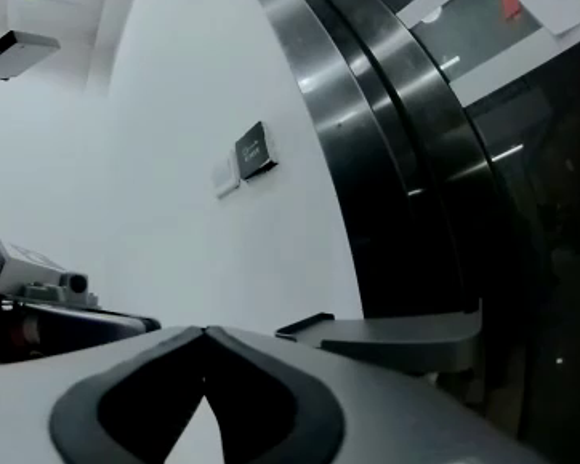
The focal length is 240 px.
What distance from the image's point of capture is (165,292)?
68.2 cm

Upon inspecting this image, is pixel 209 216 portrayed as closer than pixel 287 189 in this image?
No

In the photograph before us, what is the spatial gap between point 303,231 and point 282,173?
104 mm

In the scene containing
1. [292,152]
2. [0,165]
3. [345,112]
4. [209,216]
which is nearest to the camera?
[345,112]

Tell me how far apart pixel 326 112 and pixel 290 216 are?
16.8 cm

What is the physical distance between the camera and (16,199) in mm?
1261

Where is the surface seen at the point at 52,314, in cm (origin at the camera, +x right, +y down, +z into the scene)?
(-14.9, 6.1, 10.5)

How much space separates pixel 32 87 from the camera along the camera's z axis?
1.425m

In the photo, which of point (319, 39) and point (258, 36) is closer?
point (319, 39)

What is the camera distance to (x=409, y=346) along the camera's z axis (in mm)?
162

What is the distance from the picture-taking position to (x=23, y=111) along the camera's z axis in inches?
52.78

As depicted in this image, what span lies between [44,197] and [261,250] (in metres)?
2.443

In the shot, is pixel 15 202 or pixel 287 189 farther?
pixel 15 202

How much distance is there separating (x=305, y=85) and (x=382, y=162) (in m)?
0.154

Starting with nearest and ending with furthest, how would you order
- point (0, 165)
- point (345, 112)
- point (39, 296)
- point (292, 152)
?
point (39, 296)
point (345, 112)
point (292, 152)
point (0, 165)

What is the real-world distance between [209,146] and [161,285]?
478 mm

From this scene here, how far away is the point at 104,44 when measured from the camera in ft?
6.623

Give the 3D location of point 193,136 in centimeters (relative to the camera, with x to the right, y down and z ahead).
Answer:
(-25.5, -26.5, 59.5)

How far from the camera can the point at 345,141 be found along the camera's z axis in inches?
11.09

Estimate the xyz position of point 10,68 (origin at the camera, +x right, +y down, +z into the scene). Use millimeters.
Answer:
(-332, -211, 126)

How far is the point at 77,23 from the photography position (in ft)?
5.526

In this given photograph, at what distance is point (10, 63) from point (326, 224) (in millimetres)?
481

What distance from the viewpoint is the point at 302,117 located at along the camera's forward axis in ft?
1.220
